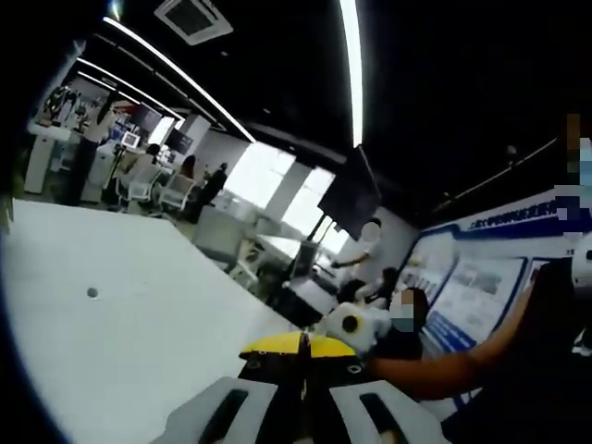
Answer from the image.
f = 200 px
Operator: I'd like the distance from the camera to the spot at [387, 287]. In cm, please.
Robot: Approximately 171.5 cm.
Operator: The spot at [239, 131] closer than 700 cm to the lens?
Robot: Yes.
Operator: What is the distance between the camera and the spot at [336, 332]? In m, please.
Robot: Approximately 0.242 m.
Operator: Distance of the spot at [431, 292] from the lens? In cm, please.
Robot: Approximately 214.2 cm.
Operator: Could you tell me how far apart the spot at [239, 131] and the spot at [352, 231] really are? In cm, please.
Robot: Approximately 556.1 cm.
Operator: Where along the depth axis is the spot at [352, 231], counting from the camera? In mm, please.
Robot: Approximately 1179 mm.
